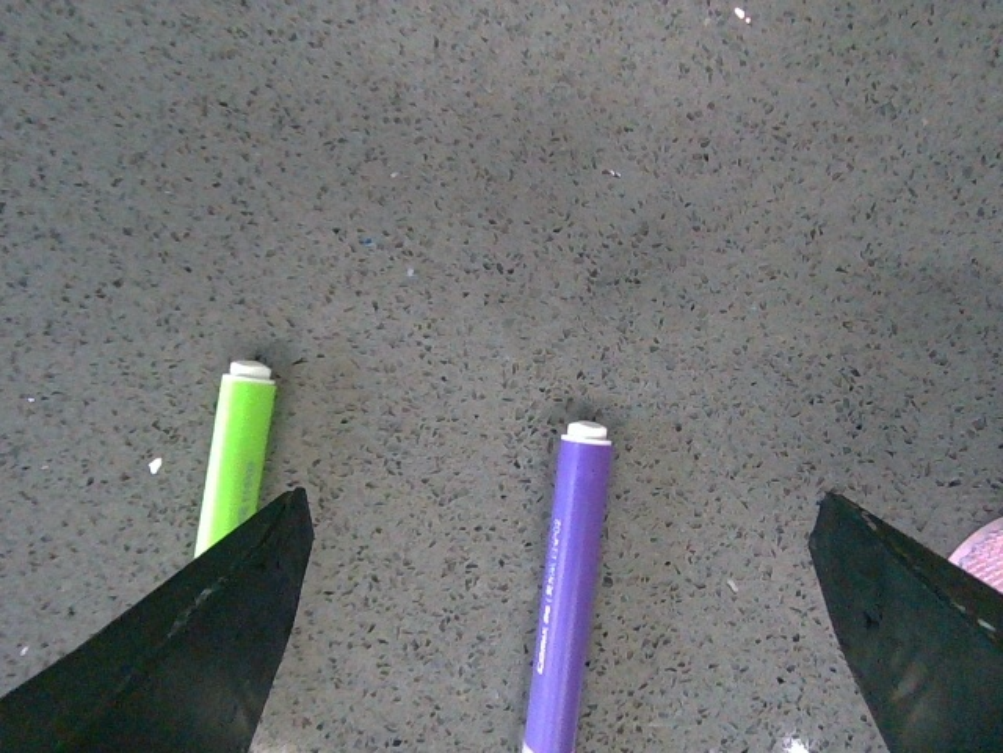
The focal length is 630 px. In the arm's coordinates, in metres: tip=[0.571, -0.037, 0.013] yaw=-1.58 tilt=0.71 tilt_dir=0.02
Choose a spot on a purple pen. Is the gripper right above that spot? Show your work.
Purple pen: at (568, 579)
Where the gripper would land: (530, 511)
Offset right in the image: about 0.010 m
Offset up in the image: about -0.019 m
Image right, in the arm's axes = (cos(yaw), sin(yaw)) = (cos(-1.58), sin(-1.58)) = (-0.009, -1.000)
Image up, in the arm's axes = (-sin(yaw), cos(yaw)) = (1.000, -0.009)
Move = offset right * image right + offset up * image up = 0.010 * (-0.009, -1.000) + (-0.019) * (1.000, -0.009) = (-0.019, -0.010) m
Goal = tip + move = (0.571, -0.037) + (-0.019, -0.010) = (0.552, -0.047) m
Distance to move = sqrt((-0.019)^2 + (-0.010)^2) = 0.021 m
Lined up (within 0.02 m)? 0.021 >= 0.02, so no
